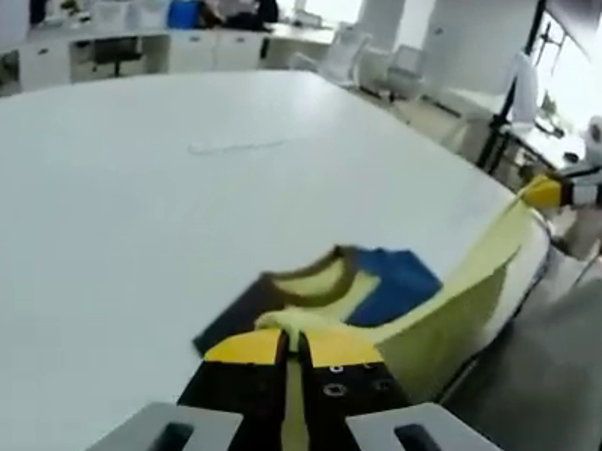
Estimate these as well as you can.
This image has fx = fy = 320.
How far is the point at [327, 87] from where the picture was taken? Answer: 45.9 inches
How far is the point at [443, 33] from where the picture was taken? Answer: 160.0 inches
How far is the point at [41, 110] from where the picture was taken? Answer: 24.0 inches
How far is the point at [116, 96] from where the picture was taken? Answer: 29.4 inches
